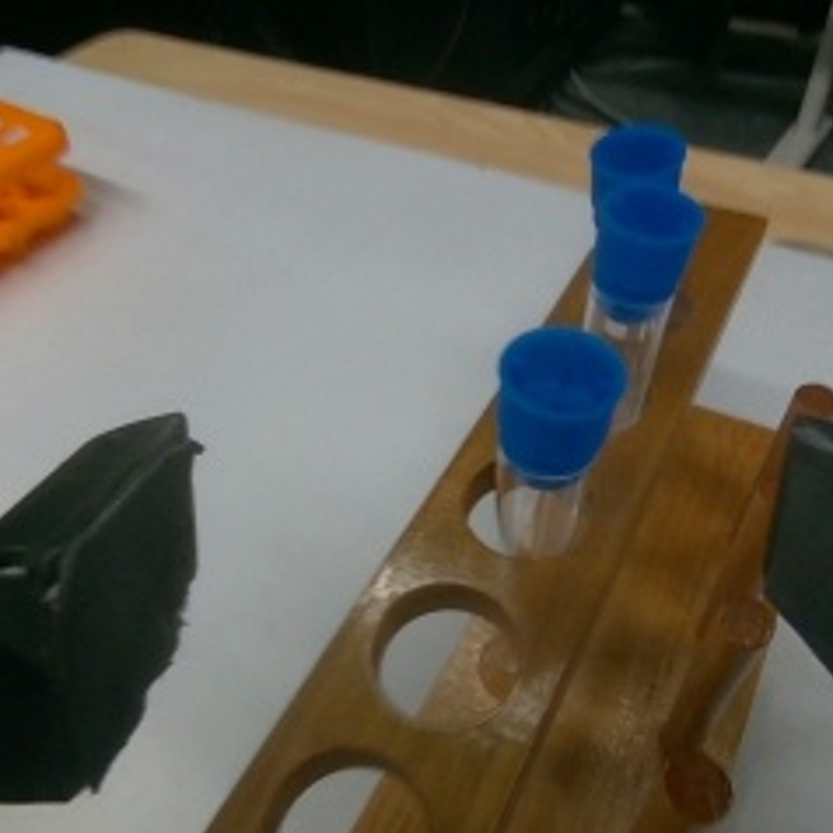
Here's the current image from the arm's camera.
Which way, right or left, should the blue cap located at (561, 376) be shifted to be centred horizontally in the image?
Answer: left
With respect to the picture, does the wooden tube rack located at (484, 778) head down or up to reach the blue cap located at (561, 376)?
Answer: up
Given a 3 cm finger opening, is the blue cap located at (561, 376) too wide?
Answer: No.
